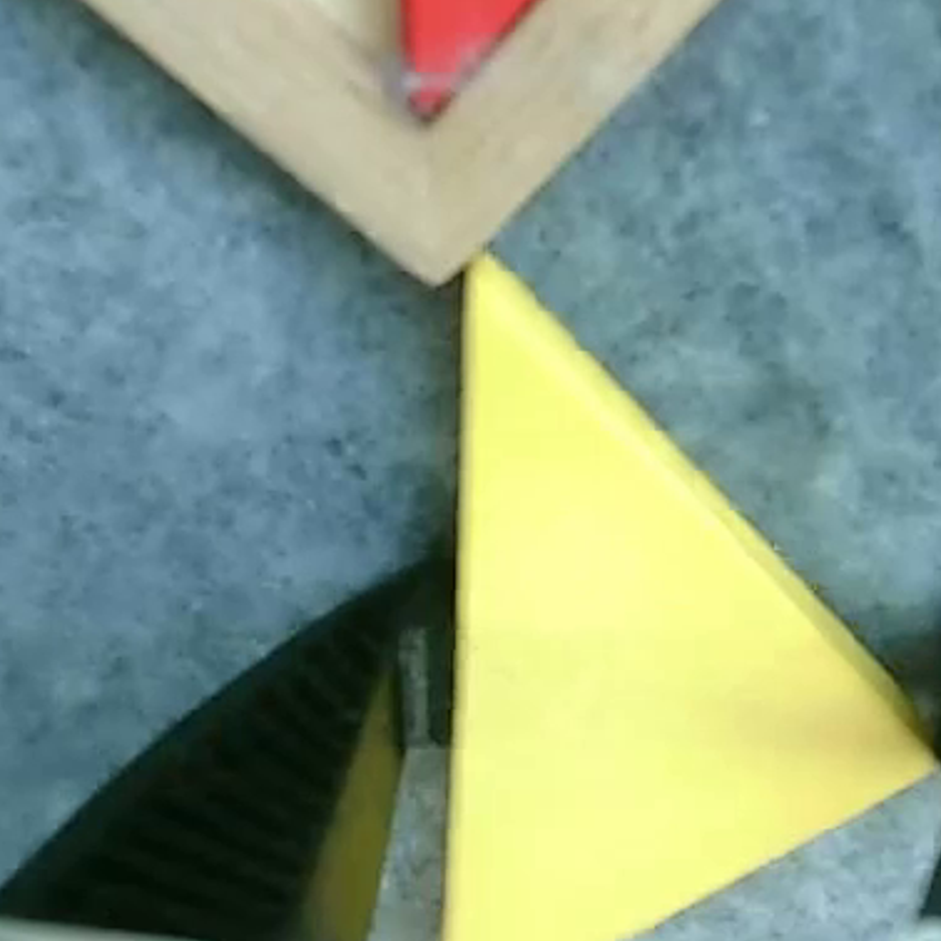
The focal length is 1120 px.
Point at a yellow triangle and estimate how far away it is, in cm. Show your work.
Location: (670, 715)
Opposite edges: (460, 623), (851, 637)
Size in the image = sqrt((851 - 460)^2 + (637 - 623)^2) = 391 px
True size ≈ 3.7 cm
Distance from the camera = focal length * true size / size in the image = 1120 * 3.7 / 391 = 10.6 cm
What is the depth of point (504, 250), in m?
0.097
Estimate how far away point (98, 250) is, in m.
0.100
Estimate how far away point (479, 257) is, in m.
0.093
